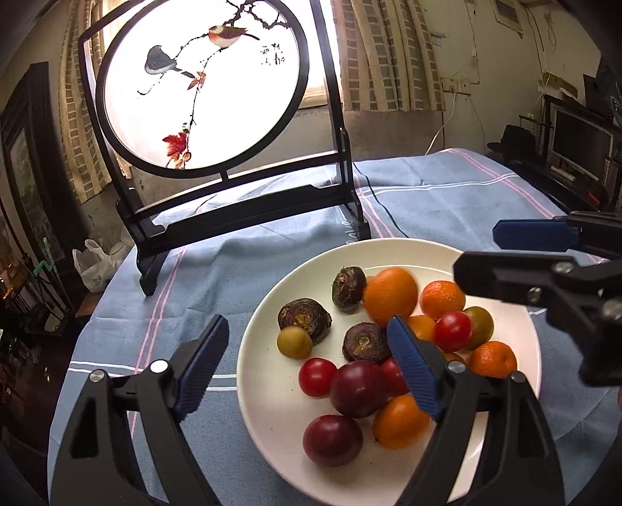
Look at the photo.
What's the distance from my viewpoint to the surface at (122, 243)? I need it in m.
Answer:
0.95 m
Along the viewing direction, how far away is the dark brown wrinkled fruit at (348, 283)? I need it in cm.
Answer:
21 cm
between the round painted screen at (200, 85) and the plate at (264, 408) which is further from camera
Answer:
the round painted screen
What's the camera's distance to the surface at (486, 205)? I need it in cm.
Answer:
33 cm
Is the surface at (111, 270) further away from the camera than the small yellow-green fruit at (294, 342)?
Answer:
yes
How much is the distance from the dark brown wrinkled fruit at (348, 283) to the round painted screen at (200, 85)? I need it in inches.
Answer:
12 in
